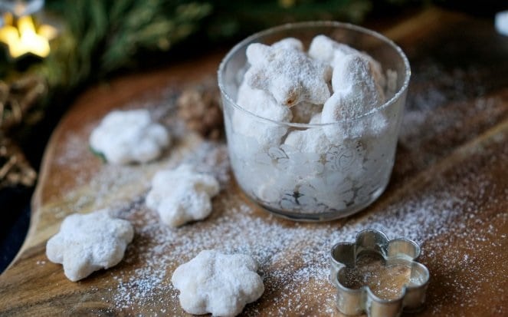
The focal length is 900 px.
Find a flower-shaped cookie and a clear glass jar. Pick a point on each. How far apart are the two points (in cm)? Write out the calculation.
Flower-shaped cookie: at (89, 243), depth ≈ 40.3 cm
Clear glass jar: at (315, 152), depth ≈ 38.9 cm
Difference in the image plane ≈ 10.8 cm
Depth difference = 40.3 - 38.9 = 1.4 cm
Straight-line distance = √(difference in the image plane² + depth difference²) = √(10.8² + 1.4²) = 10.9 cm
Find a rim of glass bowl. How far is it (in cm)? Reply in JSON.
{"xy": [303, 25], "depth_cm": 46.4}
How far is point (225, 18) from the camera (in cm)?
52.4
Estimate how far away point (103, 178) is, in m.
0.46
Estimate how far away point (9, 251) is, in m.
0.43
